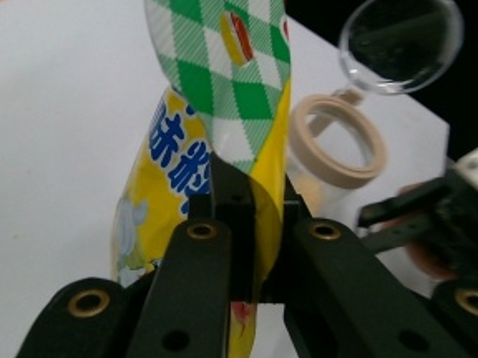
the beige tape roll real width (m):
0.074
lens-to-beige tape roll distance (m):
0.247
